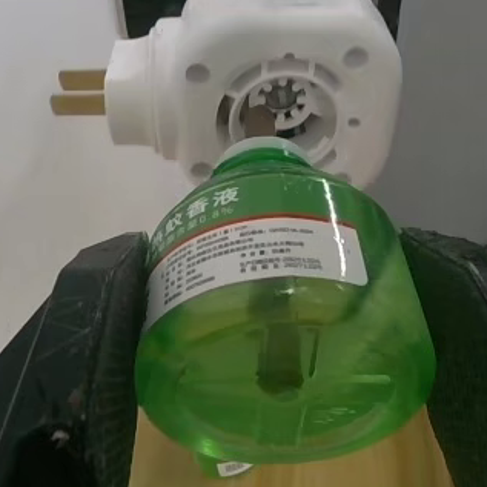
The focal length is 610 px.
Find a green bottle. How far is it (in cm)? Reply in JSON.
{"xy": [280, 386], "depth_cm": 8.0}
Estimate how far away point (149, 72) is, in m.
0.141
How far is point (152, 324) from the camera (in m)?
0.079
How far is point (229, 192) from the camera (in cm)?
8.7
